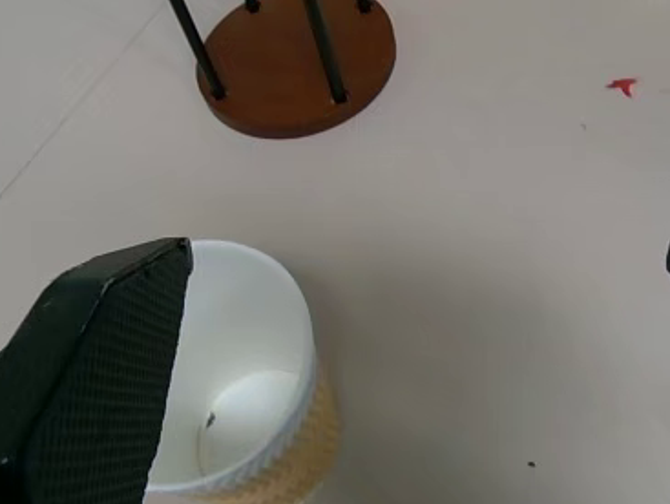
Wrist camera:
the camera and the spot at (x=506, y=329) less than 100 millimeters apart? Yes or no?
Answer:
no
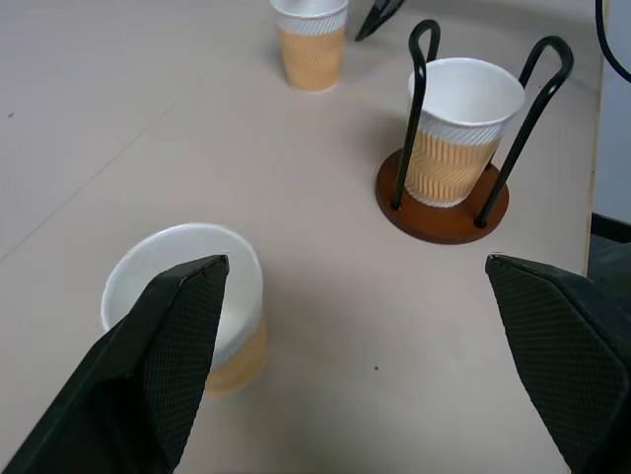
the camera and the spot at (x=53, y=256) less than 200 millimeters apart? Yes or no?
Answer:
no
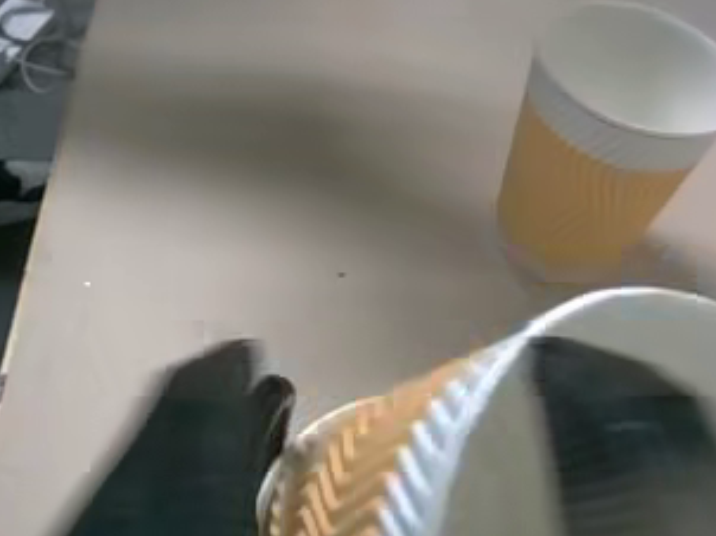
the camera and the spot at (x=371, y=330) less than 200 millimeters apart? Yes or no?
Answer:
no
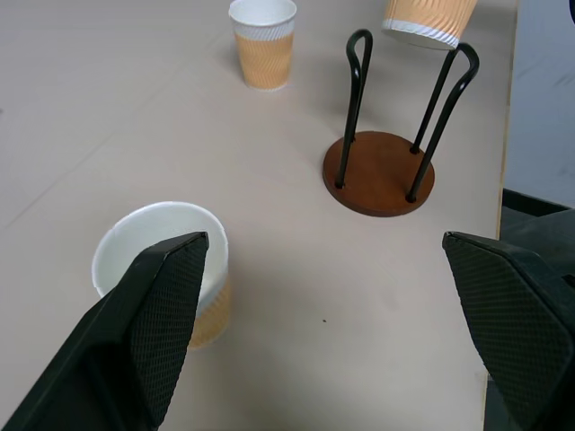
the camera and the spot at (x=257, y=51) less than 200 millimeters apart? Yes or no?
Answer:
no
